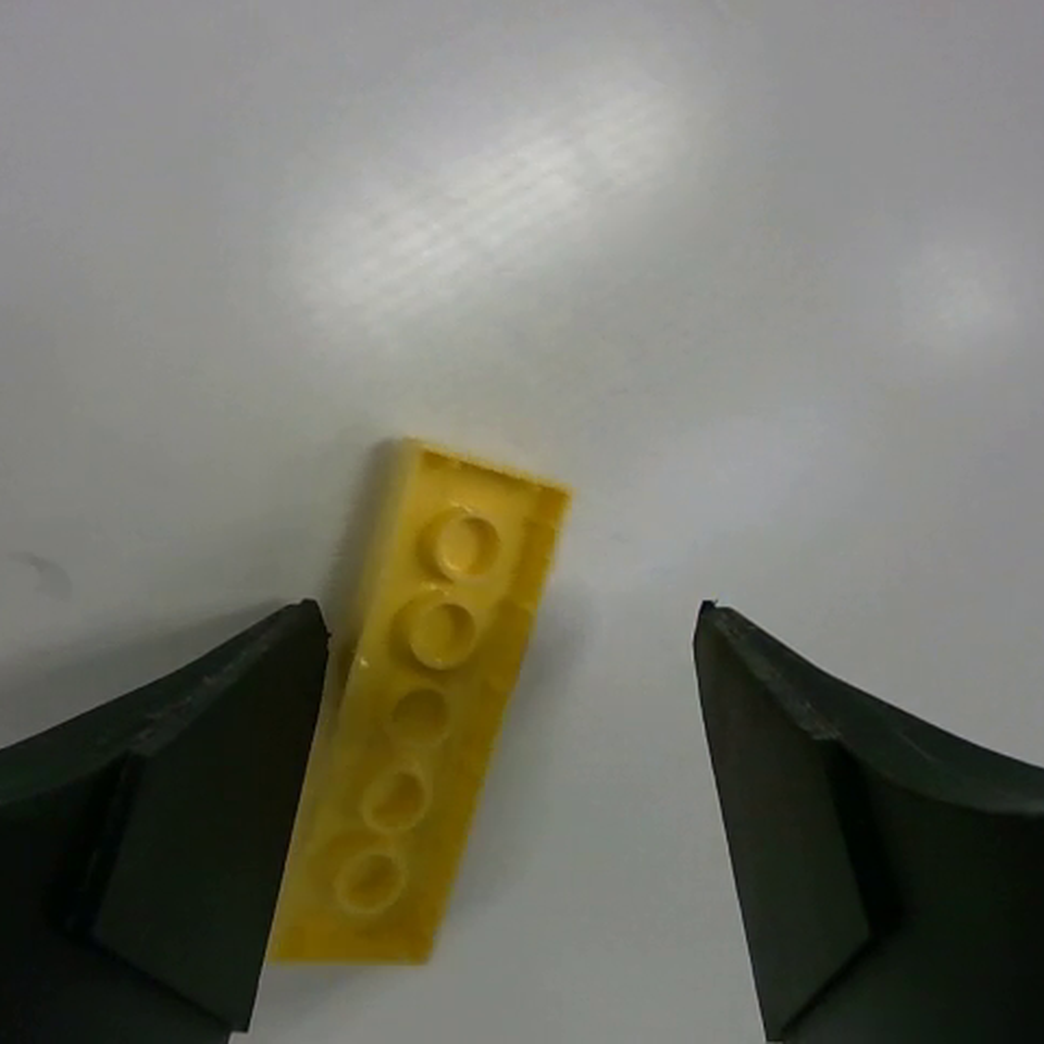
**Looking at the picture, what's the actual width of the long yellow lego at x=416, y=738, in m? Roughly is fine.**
0.03 metres.

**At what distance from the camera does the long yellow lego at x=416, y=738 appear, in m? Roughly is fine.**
0.15 metres.

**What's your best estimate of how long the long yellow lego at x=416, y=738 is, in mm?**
92 millimetres.

